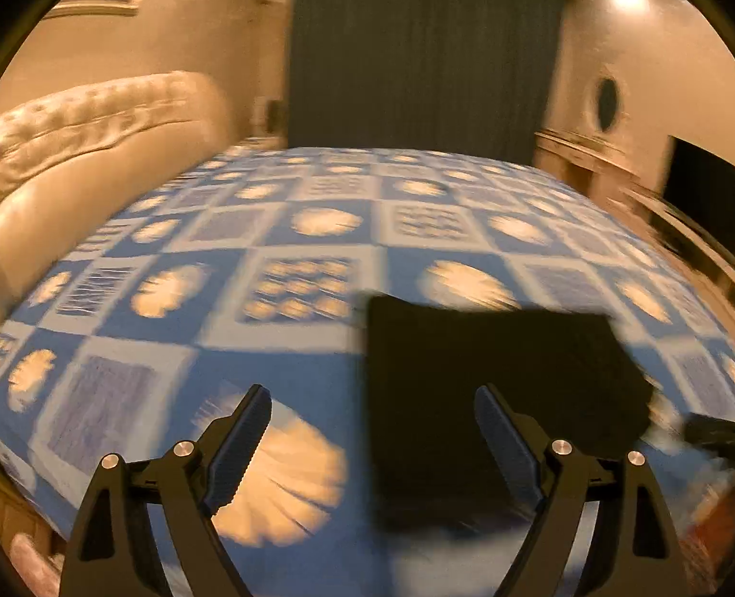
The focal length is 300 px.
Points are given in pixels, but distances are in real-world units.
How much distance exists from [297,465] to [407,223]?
1.641 feet

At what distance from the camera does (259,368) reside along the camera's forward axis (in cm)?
28.8

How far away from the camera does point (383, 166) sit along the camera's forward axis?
1.023 m

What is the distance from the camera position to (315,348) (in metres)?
0.313

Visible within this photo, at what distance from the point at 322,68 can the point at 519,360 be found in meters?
2.950

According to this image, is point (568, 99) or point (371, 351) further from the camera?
point (568, 99)

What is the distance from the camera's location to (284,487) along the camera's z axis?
18.9cm

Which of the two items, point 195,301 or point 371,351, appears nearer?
point 371,351

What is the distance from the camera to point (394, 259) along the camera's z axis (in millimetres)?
472

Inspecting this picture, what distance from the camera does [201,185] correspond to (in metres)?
0.881

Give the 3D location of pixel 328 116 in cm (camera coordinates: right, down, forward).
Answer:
(-37.2, -171.9, 238.3)

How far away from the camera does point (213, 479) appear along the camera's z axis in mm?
60

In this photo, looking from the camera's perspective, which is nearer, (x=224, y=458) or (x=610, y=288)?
(x=224, y=458)

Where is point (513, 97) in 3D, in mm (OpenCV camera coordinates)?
(1456, -2064, 2201)

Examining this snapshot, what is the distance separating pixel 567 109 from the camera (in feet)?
7.074

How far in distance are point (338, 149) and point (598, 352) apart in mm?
1441

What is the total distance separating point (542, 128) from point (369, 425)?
3.420 meters

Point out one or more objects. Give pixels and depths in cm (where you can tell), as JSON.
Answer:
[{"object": "black pants", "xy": [436, 376], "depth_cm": 23.4}, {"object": "blue patterned bedspread", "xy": [219, 324], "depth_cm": 34.1}, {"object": "dark TV screen", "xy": [708, 189]}, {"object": "cream tufted headboard", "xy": [85, 146]}, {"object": "oval mirror", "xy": [607, 103]}]
